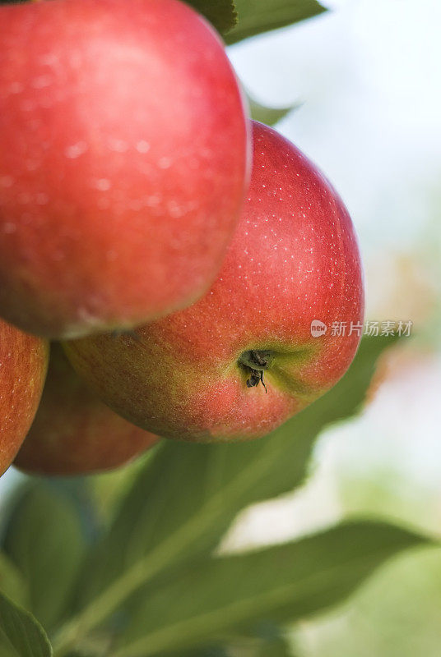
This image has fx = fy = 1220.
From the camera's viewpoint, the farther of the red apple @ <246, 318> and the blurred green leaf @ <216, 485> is the blurred green leaf.
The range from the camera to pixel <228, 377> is 0.27 meters.
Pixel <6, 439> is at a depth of 0.26 meters.
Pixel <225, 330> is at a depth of 0.26 meters.
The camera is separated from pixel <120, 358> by 0.26 meters.
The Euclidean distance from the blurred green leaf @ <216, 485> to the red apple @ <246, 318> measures 0.12 meters.
